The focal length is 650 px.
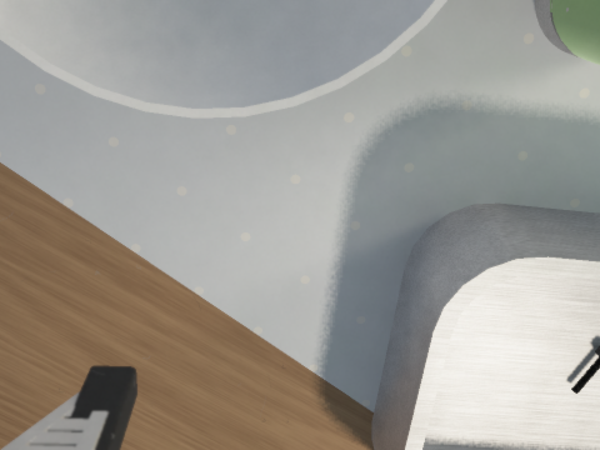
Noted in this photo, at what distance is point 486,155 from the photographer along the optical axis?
28.7 cm

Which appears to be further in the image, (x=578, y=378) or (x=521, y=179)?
(x=578, y=378)

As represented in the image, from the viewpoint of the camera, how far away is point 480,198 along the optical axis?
295 millimetres

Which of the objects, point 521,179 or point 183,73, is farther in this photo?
point 521,179

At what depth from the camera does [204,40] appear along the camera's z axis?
233 mm

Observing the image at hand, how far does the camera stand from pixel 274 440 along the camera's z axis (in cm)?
34.4

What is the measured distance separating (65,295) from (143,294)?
0.04 m

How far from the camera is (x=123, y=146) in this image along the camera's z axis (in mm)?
276

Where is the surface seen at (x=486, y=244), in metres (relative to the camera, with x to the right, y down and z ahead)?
(0.075, 0.008, 0.262)

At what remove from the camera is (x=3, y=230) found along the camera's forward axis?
28.9 centimetres

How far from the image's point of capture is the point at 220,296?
30.8 cm

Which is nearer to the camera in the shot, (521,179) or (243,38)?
(243,38)

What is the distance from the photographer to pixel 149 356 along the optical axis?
0.32 metres

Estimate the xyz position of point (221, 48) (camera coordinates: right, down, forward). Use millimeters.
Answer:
(-28, -63, 231)

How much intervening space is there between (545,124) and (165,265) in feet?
0.59

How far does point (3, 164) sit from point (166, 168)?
0.07 metres

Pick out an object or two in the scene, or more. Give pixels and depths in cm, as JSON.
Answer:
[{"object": "bolt", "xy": [595, 366], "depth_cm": 32.5}, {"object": "bin", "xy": [538, 334], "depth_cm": 32.2}]

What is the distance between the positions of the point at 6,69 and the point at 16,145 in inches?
1.26
